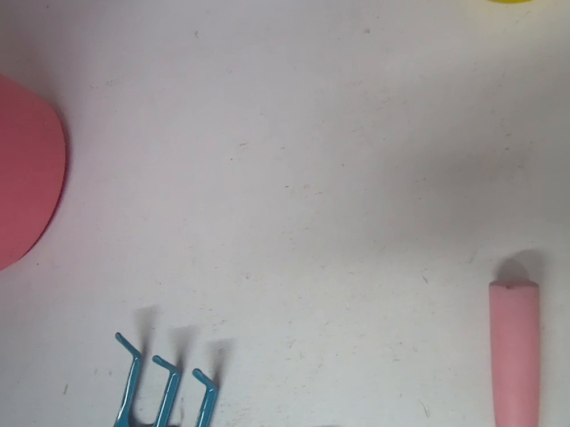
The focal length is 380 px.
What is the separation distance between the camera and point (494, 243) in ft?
0.653

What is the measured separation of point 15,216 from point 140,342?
135mm

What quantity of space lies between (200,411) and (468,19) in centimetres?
29.9

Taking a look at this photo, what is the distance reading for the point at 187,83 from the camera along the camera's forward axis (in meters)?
0.339

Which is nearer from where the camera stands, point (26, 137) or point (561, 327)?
point (561, 327)

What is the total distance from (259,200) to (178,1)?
0.190 m

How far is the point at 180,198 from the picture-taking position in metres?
0.318

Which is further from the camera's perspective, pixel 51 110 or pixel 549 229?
pixel 51 110

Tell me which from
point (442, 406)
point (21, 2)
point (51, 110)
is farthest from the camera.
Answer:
point (21, 2)

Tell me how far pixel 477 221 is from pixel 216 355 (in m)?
0.191

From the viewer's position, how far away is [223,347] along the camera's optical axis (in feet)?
0.899

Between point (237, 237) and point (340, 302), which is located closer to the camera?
point (340, 302)

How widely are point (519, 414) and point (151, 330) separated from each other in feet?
0.822

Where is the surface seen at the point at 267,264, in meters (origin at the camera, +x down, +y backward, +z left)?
(0.033, -0.270, 0.009)

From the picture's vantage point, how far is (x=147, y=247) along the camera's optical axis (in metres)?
0.324

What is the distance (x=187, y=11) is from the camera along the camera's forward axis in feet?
1.165

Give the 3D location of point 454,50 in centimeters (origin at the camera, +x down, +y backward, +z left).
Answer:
(-10.0, -23.3, -11.0)

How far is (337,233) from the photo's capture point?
0.817 feet

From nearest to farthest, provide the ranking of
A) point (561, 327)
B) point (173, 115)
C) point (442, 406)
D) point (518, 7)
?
point (561, 327) → point (442, 406) → point (518, 7) → point (173, 115)

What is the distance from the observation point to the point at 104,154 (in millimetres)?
366

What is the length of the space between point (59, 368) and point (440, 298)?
0.296 m

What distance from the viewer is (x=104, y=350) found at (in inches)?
12.75

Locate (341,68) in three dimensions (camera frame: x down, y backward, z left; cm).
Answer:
(-9.5, -27.2, -4.2)
